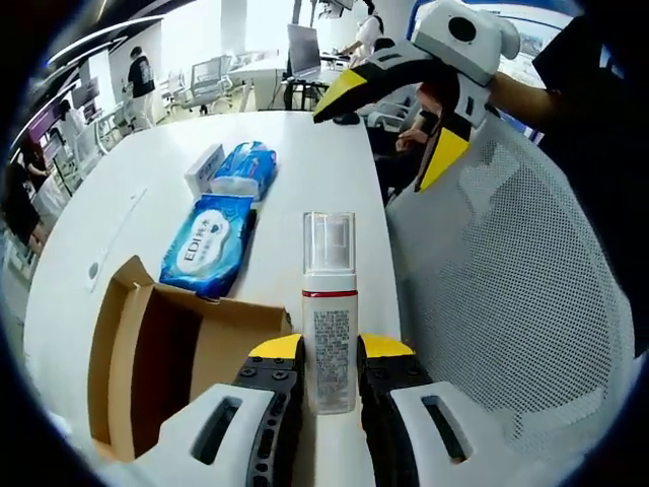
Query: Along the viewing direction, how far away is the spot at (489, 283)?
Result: 19.3 cm
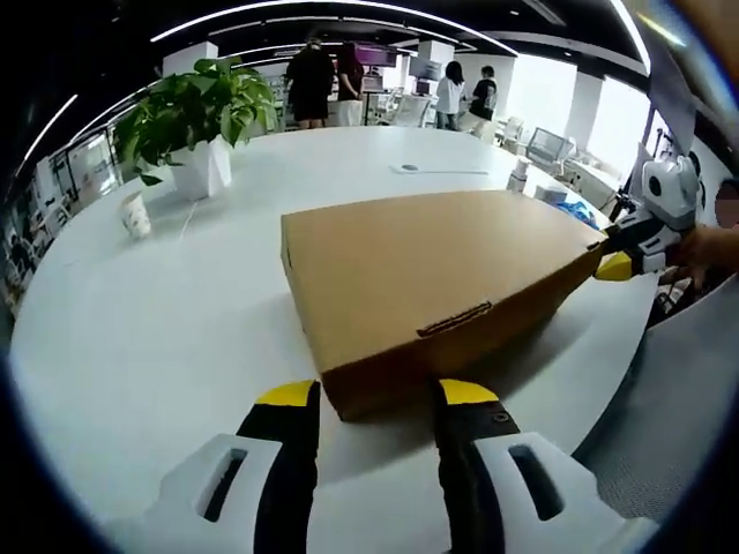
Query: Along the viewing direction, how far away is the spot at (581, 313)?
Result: 25.4 cm
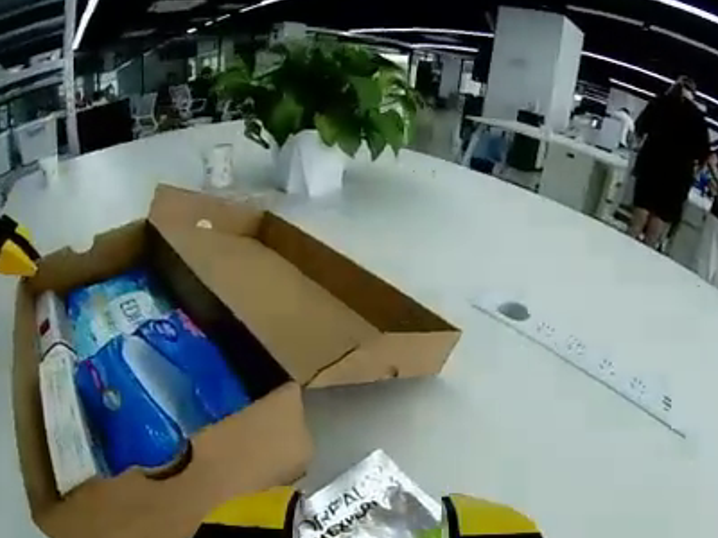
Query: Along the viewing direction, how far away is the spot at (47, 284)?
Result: 29.0 cm
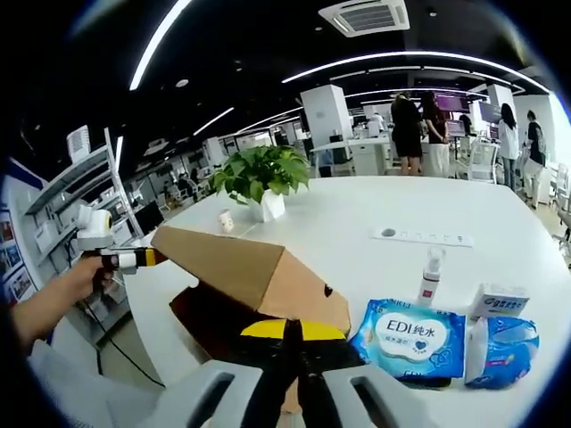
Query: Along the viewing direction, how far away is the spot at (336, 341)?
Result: 7.8 cm
